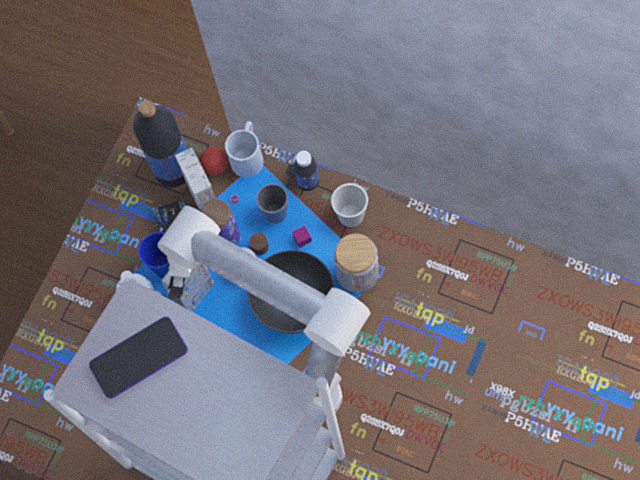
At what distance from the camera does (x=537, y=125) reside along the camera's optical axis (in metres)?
2.833

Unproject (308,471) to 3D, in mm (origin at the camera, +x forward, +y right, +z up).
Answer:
(2343, -21, -430)

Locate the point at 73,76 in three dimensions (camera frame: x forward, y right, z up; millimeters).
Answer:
(3840, -750, 497)

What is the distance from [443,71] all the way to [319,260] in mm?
520

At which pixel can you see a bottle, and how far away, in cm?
[160, 142], 257.9 cm

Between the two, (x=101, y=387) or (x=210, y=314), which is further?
(x=210, y=314)

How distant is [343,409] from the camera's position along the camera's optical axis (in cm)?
259.6

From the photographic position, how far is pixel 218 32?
3.087 metres

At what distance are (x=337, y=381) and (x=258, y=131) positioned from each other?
1241mm

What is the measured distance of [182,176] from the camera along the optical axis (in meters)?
2.762

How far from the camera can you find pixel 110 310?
6.751ft

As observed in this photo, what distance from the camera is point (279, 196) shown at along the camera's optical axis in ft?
8.934

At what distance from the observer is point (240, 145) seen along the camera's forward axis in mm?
2789

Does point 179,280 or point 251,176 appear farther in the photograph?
point 251,176

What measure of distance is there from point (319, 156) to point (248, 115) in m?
0.233

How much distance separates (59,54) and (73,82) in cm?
11.0

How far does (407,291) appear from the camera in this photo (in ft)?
8.779

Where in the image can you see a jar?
(356,263)
